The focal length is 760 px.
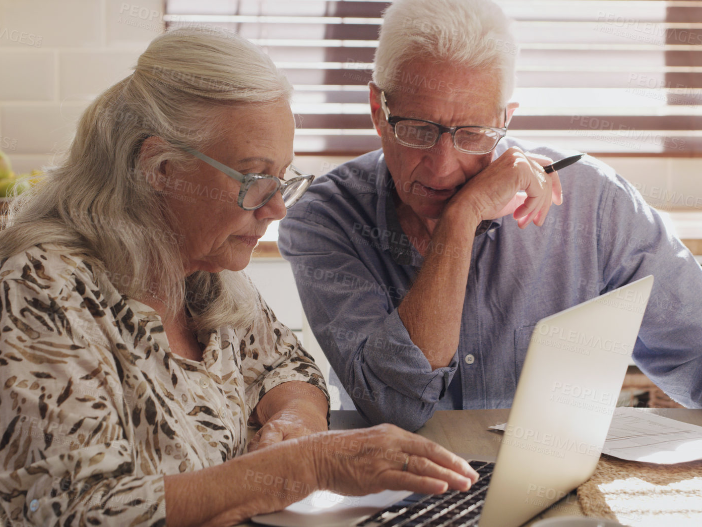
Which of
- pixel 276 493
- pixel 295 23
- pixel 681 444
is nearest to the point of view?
pixel 276 493

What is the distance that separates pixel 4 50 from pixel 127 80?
1.91 m

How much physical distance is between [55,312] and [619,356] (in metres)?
0.64

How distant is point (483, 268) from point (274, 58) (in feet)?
5.03

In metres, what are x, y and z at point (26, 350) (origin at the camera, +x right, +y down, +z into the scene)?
(-0.34, 0.09, 0.83)

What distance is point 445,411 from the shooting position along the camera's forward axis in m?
1.20

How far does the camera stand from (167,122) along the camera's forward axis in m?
1.00

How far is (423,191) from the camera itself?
1.37m

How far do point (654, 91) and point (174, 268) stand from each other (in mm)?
2288

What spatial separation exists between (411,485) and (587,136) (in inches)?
90.0

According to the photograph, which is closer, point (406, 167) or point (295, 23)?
point (406, 167)

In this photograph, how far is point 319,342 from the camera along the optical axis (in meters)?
1.33

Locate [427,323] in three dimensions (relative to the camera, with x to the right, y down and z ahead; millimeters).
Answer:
(120, 94, 1196)

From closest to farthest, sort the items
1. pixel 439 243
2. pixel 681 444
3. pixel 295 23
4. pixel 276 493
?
pixel 276 493 → pixel 681 444 → pixel 439 243 → pixel 295 23

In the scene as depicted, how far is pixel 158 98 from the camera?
1009mm

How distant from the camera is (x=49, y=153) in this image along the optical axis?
2.74m

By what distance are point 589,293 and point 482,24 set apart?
55 centimetres

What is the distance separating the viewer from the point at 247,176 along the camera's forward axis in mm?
1000

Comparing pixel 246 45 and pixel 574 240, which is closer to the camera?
pixel 246 45

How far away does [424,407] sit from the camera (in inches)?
45.9

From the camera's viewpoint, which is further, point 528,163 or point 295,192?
point 528,163

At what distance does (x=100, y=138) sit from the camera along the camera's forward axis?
1.04 meters

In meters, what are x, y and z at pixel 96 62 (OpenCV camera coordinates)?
(-0.88, -0.69, 2.70)
